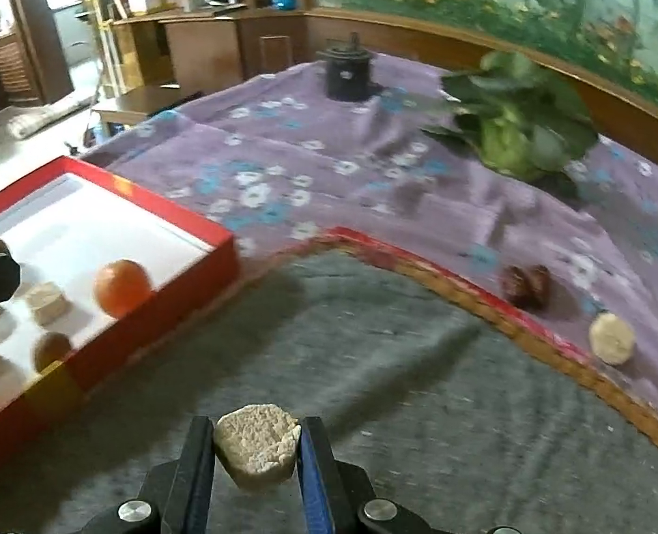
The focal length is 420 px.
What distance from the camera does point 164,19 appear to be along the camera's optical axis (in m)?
1.41

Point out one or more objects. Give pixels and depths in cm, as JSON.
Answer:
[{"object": "black pot", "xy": [347, 72], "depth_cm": 47.7}, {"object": "purple flowered cloth", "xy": [312, 168], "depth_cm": 36.5}]

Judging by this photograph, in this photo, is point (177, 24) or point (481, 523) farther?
point (177, 24)

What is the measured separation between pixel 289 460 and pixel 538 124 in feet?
1.11

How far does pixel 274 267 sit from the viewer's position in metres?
0.26

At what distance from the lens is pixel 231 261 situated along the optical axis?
0.24 m

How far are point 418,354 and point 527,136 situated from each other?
0.766 feet

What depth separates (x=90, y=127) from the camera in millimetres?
1960

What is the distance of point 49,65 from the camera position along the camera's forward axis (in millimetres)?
2737

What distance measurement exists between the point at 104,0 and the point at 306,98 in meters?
1.83

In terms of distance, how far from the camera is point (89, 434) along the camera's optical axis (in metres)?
0.17

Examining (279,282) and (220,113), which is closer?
(279,282)

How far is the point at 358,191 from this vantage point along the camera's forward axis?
335 millimetres

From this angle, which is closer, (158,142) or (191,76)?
(158,142)

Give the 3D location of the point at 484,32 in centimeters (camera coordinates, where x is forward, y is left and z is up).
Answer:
(106.7, -49.3, 70.8)

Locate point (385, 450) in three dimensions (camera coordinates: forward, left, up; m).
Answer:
(0.176, -0.028, -0.081)

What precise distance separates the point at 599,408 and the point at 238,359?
0.664 ft

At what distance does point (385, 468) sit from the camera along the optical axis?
0.554ft
